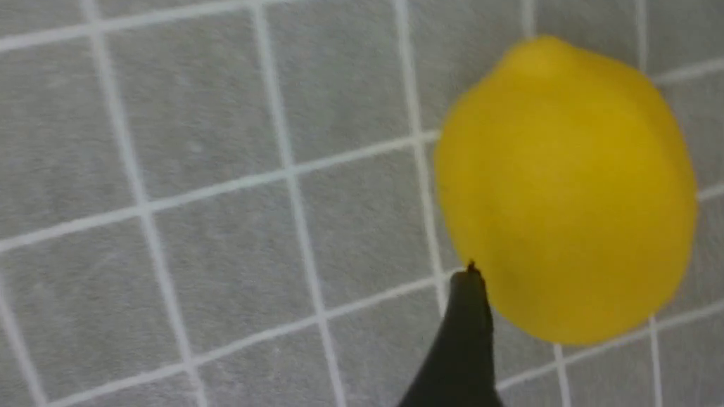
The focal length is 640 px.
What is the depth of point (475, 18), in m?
0.193
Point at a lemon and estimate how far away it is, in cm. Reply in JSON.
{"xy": [565, 190], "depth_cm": 14.7}
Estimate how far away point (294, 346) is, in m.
0.196
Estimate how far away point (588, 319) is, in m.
0.160
